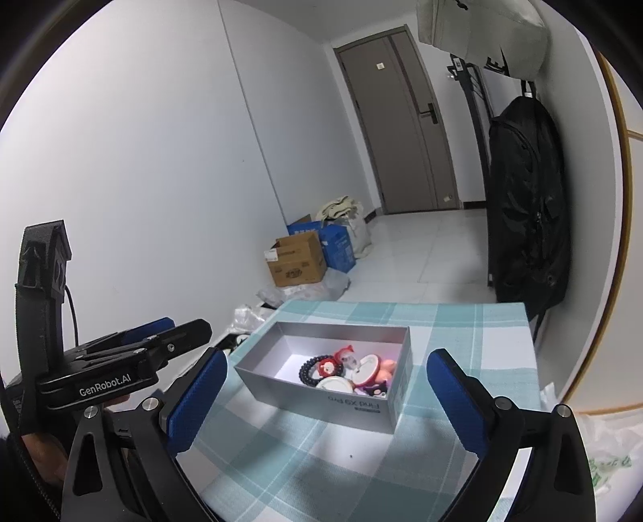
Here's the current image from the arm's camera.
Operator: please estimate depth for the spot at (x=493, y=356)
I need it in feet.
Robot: roughly 0.8ft
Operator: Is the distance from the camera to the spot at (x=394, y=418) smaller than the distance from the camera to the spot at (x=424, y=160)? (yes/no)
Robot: yes
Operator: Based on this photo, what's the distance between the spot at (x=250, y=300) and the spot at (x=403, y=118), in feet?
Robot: roughly 6.9ft
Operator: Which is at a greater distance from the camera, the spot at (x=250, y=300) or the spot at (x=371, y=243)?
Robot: the spot at (x=371, y=243)
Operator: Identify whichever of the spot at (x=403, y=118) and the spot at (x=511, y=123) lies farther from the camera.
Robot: the spot at (x=403, y=118)
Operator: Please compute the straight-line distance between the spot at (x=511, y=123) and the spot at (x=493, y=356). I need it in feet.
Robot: roughly 1.3ft
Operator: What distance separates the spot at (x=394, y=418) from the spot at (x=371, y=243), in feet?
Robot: roughly 5.8ft
